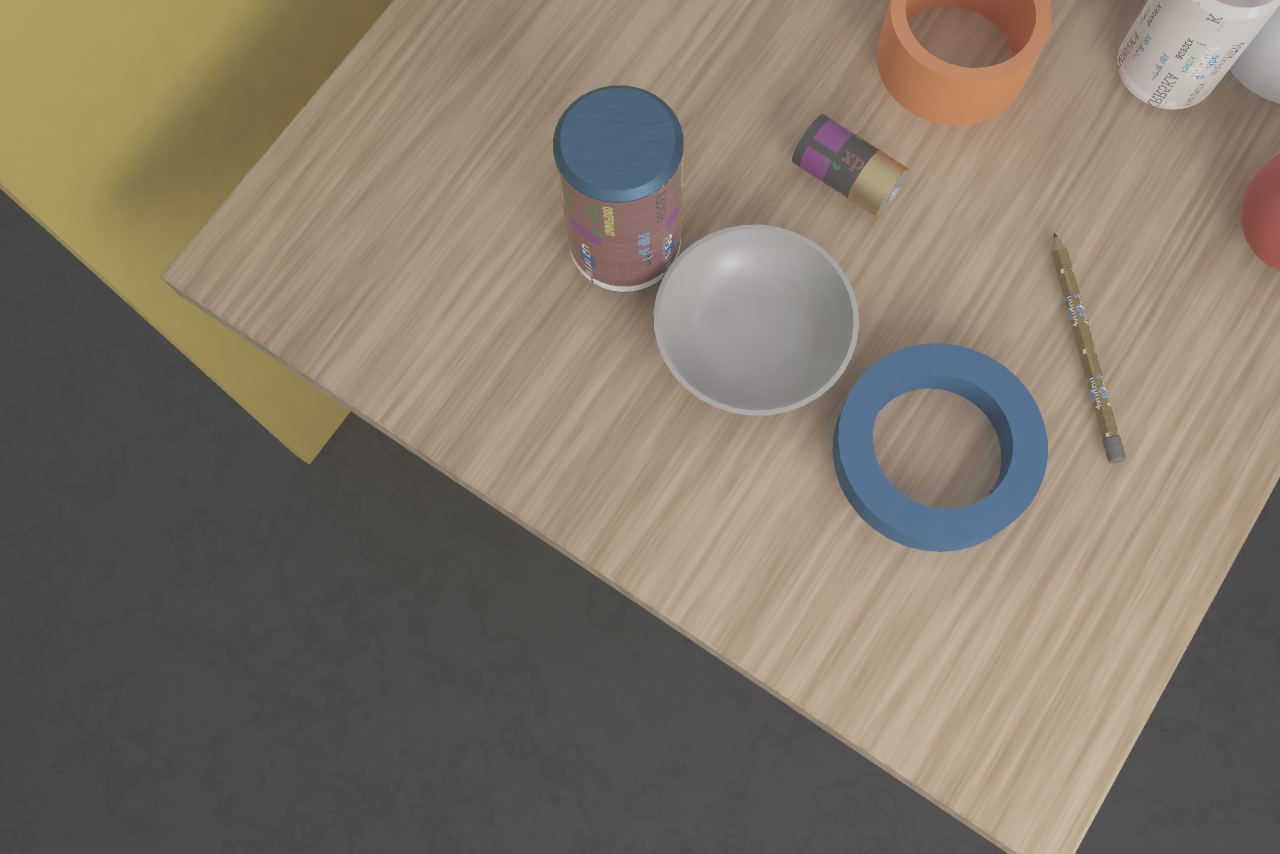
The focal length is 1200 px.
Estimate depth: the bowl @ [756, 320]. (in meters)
approximately 0.699 m
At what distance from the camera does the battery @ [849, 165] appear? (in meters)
approximately 0.697 m
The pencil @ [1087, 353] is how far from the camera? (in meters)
approximately 0.684 m
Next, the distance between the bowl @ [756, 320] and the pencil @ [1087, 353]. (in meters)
approximately 0.188 m
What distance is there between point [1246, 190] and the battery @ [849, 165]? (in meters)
approximately 0.225 m
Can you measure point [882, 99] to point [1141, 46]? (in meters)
approximately 0.151 m
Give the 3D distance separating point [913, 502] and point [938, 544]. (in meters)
approximately 0.026 m
